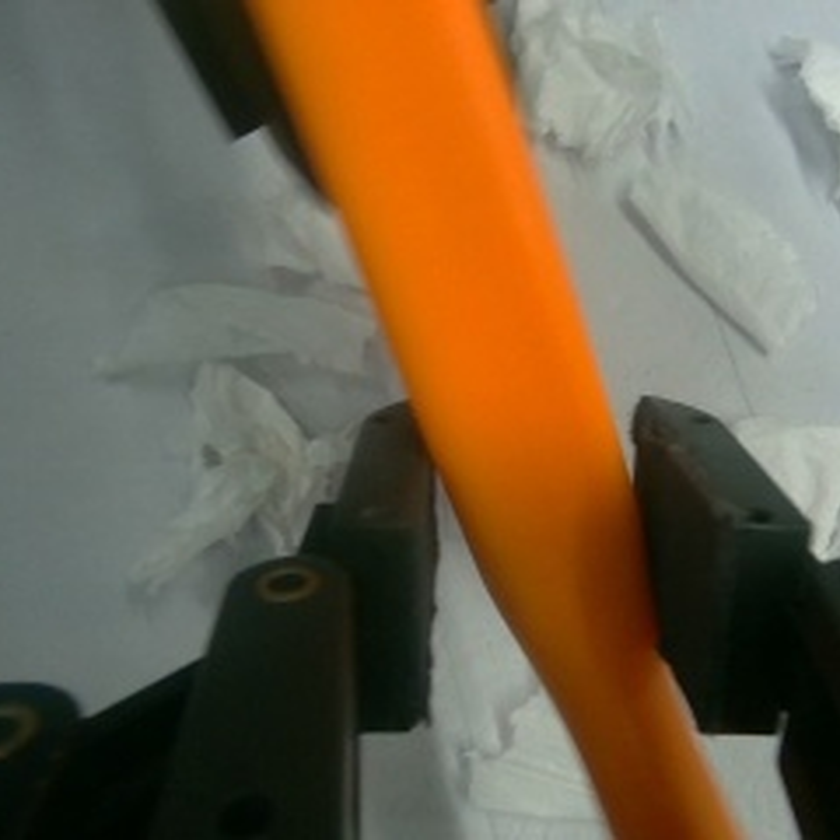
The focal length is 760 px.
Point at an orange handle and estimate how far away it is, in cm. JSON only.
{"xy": [390, 68], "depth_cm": 7.4}
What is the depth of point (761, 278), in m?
0.207
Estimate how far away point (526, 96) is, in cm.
20.9
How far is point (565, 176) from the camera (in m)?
0.208
